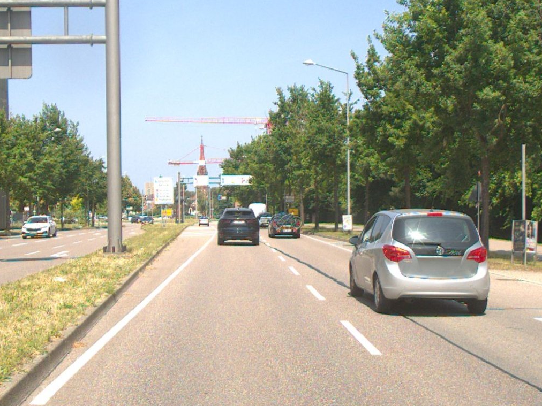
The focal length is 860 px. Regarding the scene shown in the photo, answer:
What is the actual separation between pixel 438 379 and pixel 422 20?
1964cm

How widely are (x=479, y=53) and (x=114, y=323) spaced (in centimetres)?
1646

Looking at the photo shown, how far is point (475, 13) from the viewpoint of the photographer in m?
26.4

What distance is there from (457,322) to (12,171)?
6139 cm

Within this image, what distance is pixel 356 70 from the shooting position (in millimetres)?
37253

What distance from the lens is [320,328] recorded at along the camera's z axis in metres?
11.6

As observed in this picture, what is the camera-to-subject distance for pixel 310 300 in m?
15.2

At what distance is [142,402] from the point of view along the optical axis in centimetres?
694

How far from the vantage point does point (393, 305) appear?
504 inches

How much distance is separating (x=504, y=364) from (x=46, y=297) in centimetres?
692

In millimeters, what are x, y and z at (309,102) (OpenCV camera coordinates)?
(2963, -7518, 67877)

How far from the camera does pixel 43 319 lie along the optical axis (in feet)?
33.9

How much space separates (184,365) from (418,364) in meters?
2.39

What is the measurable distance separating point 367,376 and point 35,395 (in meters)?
3.11

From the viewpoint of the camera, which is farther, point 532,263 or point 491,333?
point 532,263

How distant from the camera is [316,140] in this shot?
55.7 metres

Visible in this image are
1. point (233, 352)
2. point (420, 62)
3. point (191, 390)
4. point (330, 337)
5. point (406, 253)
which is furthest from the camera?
point (420, 62)

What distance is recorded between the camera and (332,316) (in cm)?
1299

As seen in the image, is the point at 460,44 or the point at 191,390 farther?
the point at 460,44

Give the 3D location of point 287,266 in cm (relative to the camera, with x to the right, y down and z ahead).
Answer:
(45, 171, 2447)

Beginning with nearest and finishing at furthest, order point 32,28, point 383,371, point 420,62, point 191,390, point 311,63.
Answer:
point 191,390 → point 383,371 → point 32,28 → point 420,62 → point 311,63

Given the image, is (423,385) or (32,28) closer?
(423,385)

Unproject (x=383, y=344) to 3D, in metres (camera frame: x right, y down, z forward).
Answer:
(1.31, 1.59, 10.20)
